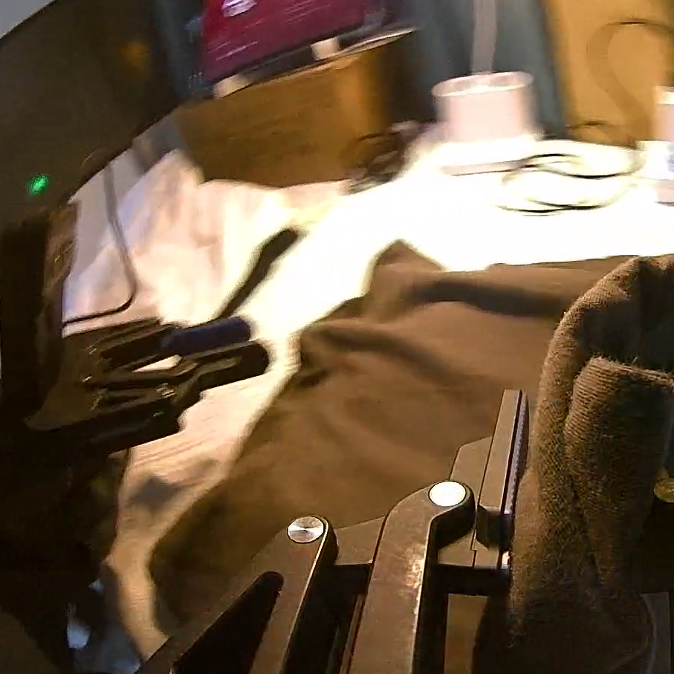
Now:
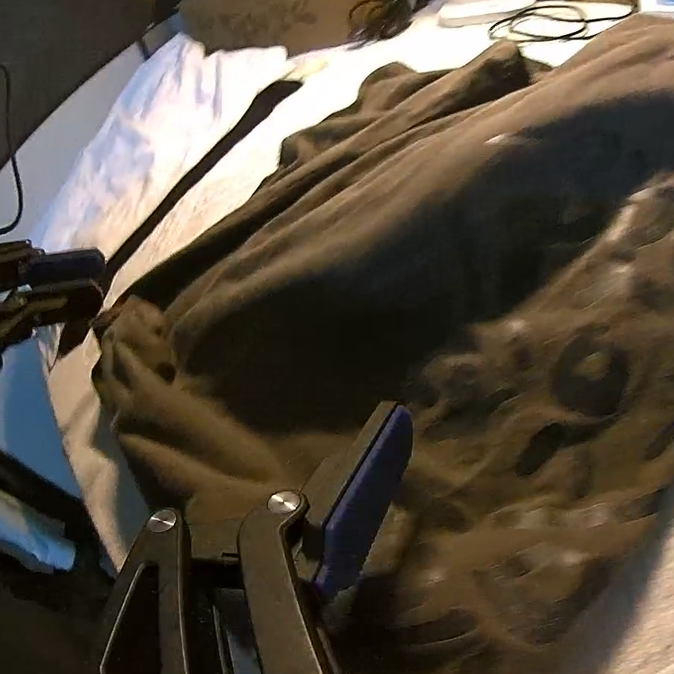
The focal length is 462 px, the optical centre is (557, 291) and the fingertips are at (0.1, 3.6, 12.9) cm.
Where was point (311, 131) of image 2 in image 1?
[327, 331]
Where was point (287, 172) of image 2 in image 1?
[312, 380]
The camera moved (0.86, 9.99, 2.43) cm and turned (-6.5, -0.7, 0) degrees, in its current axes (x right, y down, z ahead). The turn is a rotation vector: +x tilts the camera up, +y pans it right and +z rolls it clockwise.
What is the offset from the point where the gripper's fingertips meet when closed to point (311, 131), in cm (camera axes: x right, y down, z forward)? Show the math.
Match in image 1: (327, 331)
Lens distortion: too large to triangulate
Depth by eye ~ 24.4 cm
Right of the camera ~ -15.2 cm
Down from the camera ~ -9.9 cm
Offset = (right, down, depth) - fingertips = (-15.2, -9.9, 24.4) - (0.1, 3.6, 12.9) = (-15.3, -13.5, 11.5) cm
Between the fingers? no
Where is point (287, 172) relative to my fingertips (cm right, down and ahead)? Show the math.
Match in image 1: (312, 380)
Lens distortion: too large to triangulate
Depth by eye ~ 23.9 cm
Right of the camera ~ -16.4 cm
Down from the camera ~ -7.3 cm
Offset = (right, down, depth) - fingertips = (-16.4, -7.3, 23.9) - (0.1, 3.6, 12.9) = (-16.5, -10.9, 11.0) cm
Between the fingers? no
